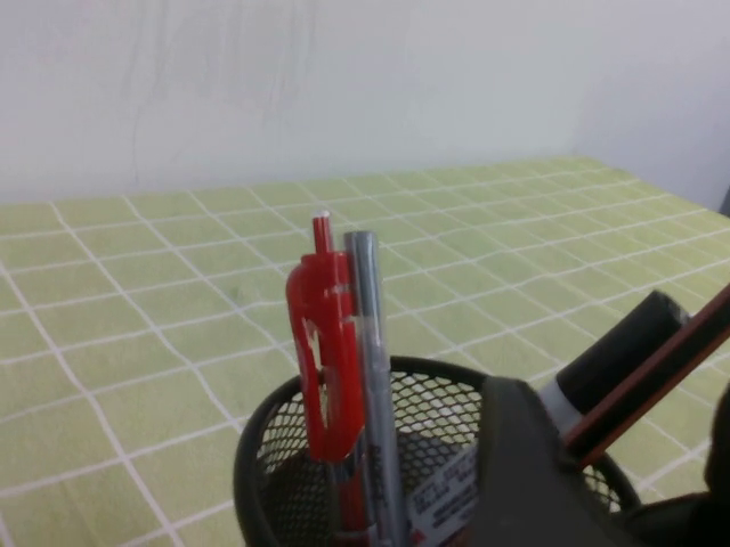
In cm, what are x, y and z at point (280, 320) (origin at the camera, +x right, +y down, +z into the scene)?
(-4.4, 2.1, 38.6)

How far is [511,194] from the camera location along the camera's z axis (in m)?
0.645

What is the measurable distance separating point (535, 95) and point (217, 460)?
0.570 meters

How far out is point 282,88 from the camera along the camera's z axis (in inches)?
21.29

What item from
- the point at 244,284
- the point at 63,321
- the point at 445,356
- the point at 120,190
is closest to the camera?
the point at 63,321

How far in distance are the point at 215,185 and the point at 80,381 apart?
0.262 metres

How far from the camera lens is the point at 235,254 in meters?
0.447

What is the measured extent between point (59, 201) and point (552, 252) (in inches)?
14.24

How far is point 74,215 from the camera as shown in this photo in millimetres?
458

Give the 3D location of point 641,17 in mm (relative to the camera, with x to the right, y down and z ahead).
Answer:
(313, -293, 768)

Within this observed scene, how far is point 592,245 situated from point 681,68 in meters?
0.435

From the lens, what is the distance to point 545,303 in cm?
46.0

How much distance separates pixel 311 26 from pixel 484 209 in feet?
0.680

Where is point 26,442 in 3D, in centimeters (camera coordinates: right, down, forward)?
(-13.2, 6.4, 27.8)

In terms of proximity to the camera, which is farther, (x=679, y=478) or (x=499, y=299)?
(x=499, y=299)

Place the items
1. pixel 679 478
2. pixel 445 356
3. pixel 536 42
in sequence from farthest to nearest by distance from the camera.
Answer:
1. pixel 536 42
2. pixel 445 356
3. pixel 679 478

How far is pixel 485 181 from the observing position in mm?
666

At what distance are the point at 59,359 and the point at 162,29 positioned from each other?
9.70 inches

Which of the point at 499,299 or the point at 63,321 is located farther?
the point at 499,299

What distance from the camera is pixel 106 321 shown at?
0.359 meters

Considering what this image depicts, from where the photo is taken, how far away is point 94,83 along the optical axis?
0.456m

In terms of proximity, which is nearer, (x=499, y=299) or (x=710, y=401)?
(x=710, y=401)

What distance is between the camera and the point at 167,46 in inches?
18.57
